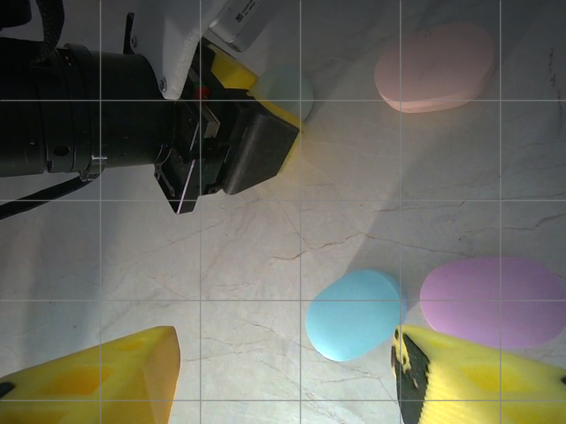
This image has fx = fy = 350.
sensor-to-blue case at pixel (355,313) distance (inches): 7.7
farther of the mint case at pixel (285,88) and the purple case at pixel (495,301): mint case
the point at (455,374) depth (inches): 2.5
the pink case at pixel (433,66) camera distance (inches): 7.1
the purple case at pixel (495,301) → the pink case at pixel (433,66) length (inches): 4.8
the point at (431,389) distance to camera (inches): 2.7
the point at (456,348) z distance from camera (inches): 2.9
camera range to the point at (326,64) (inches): 9.6
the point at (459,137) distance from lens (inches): 7.6
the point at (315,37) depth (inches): 9.9
